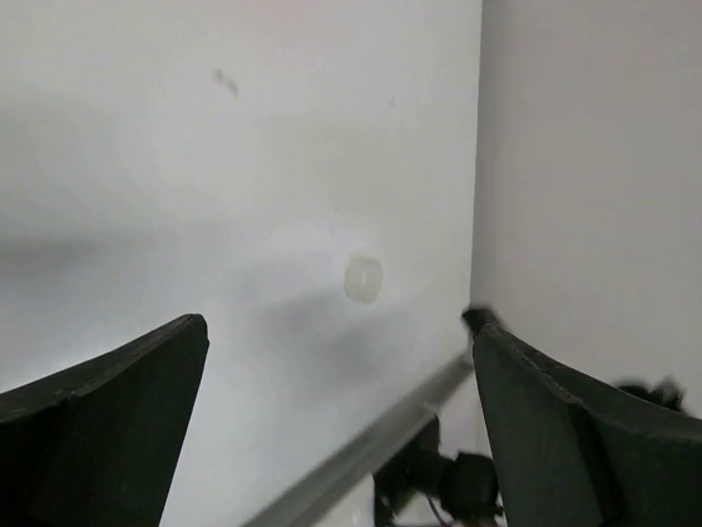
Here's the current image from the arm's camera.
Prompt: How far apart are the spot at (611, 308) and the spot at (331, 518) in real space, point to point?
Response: about 563 mm

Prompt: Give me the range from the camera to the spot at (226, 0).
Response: about 379 mm

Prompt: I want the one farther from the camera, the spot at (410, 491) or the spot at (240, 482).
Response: the spot at (410, 491)

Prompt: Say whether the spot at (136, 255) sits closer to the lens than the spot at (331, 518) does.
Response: yes

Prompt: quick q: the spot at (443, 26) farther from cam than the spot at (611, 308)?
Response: no

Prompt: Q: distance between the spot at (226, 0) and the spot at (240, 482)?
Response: about 399 mm

